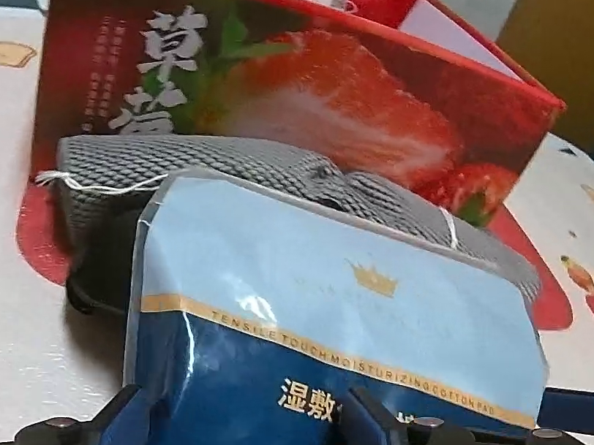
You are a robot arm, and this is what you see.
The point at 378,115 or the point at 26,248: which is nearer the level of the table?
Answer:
The point at 26,248
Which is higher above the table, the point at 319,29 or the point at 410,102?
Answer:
The point at 319,29
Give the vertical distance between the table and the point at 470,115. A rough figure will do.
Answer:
~4 in
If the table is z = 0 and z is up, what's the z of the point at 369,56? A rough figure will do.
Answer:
~4 in
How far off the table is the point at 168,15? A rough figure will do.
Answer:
~4 in
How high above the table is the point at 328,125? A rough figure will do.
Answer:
~3 in
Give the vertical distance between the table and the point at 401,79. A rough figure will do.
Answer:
~4 in
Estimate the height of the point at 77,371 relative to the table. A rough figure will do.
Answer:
~0 in
